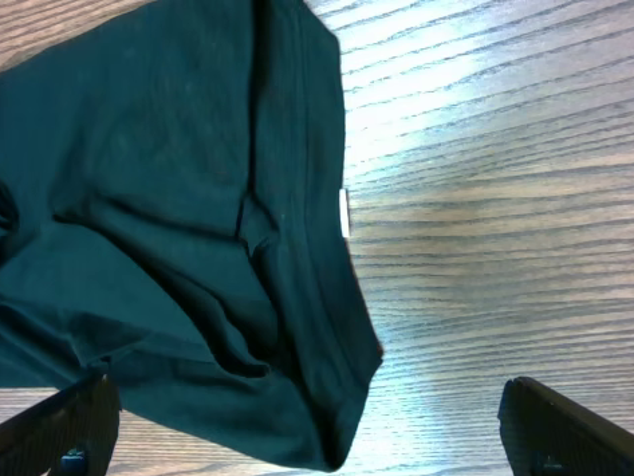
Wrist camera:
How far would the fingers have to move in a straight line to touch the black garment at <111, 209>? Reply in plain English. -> It's 20.8cm.
